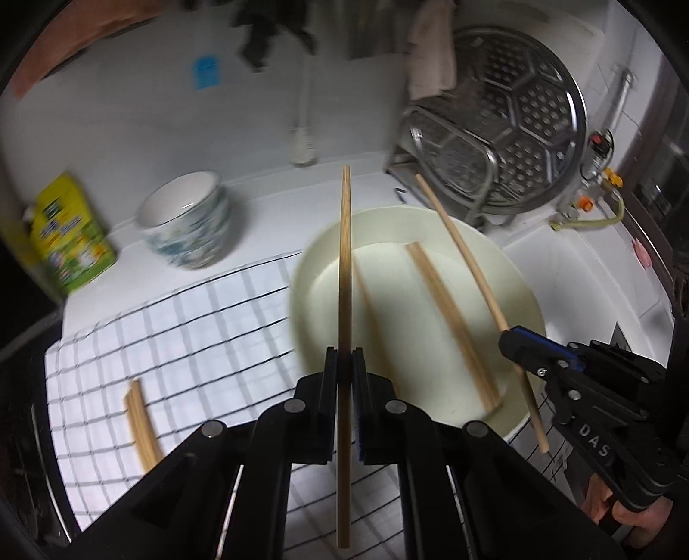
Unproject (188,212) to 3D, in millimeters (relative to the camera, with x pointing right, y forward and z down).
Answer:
(-164, 237, -81)

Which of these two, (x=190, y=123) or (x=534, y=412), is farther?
(x=190, y=123)

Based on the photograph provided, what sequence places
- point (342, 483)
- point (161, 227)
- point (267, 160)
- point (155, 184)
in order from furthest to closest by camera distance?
point (267, 160)
point (155, 184)
point (161, 227)
point (342, 483)

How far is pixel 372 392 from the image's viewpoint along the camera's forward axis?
0.09m

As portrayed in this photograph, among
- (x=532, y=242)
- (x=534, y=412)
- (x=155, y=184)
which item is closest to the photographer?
(x=534, y=412)

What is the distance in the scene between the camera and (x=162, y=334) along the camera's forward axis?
0.26 metres

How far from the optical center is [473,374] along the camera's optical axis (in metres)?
0.26

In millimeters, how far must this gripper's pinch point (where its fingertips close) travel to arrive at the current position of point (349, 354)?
9

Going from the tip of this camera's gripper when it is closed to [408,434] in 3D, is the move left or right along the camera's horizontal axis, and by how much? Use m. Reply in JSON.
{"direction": "right", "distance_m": 0.019}

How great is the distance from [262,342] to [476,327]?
259 millimetres

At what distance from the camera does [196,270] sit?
32.5 centimetres

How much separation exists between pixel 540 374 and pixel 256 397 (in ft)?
0.82

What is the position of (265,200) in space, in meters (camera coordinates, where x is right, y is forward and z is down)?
(-0.132, 0.419, -0.149)

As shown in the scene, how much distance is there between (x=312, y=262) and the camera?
0.921ft

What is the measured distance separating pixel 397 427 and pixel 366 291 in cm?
24.0

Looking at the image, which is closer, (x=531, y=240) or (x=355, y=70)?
(x=355, y=70)

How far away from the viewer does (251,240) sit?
0.37 metres

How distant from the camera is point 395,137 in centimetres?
44.7

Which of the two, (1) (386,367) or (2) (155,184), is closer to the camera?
(1) (386,367)

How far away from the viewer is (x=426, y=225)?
33.8 centimetres

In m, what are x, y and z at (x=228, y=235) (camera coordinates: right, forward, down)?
(-0.175, 0.367, -0.080)

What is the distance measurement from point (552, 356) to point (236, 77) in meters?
0.44

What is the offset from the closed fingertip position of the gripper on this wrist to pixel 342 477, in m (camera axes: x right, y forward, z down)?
(0.000, -0.027, 0.056)

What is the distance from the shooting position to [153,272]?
31.5 centimetres

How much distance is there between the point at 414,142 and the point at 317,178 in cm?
19.3

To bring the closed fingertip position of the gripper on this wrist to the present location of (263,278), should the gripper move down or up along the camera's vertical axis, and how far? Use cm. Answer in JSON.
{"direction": "up", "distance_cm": 4.7}

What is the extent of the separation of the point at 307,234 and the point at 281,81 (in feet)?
0.79
